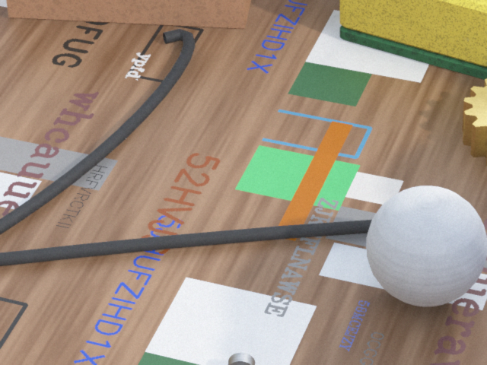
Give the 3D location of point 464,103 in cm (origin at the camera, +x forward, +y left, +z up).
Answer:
(71.9, -8.7, 3.1)

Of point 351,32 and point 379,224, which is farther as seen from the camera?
point 351,32

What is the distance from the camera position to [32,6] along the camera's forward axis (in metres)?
0.794

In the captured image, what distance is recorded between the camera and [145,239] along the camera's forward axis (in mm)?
676

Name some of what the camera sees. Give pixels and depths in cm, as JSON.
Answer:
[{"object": "ball", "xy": [427, 245], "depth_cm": 62.3}]

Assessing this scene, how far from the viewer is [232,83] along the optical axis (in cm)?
75.8

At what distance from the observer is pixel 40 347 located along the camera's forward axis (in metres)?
0.641

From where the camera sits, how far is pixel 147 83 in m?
0.760

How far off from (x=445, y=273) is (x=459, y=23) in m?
0.153

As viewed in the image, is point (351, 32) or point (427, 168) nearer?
point (427, 168)

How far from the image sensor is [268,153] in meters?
0.721

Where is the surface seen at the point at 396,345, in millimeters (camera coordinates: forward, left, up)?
(637, -54, -57)

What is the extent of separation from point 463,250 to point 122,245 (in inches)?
5.13

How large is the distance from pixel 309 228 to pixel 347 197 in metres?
0.028

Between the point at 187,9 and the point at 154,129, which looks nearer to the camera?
the point at 154,129

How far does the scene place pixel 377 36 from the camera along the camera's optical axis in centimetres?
76.9

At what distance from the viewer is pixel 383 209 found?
63.8 centimetres

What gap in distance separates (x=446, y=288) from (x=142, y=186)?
0.458 feet
